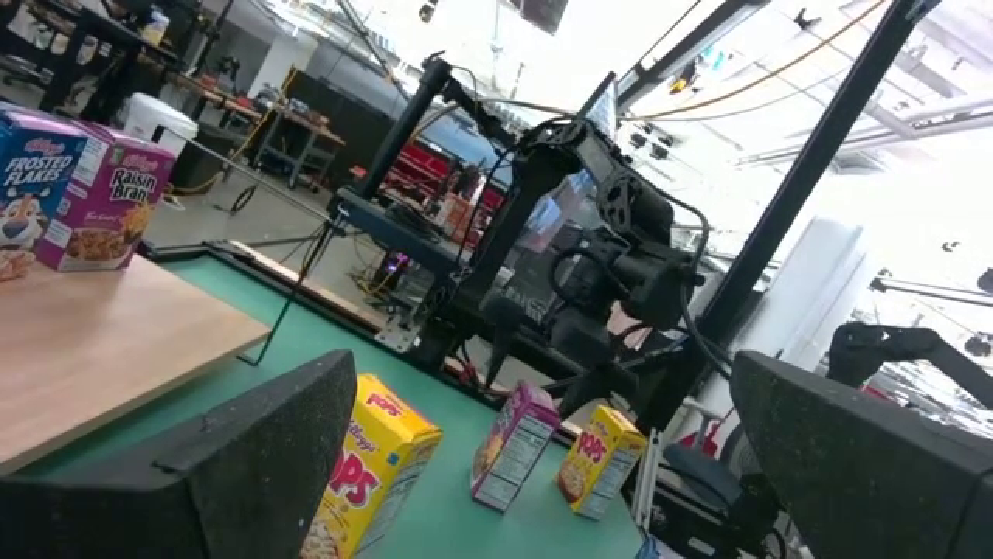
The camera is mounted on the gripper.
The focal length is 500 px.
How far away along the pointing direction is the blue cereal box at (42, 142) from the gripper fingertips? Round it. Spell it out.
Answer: Ten inches.
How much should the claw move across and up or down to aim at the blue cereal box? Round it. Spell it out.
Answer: Thirteen inches to the left, one inch up.
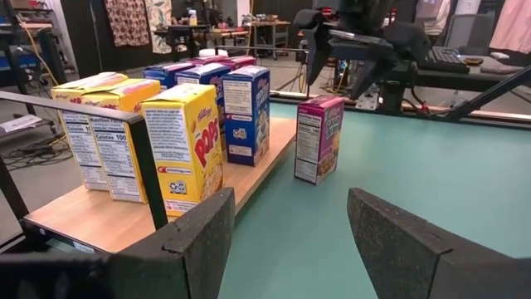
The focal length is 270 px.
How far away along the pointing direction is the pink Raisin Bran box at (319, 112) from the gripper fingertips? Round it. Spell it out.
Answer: Ten inches.
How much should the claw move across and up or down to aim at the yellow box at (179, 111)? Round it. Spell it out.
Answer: Three inches to the left, zero inches up.
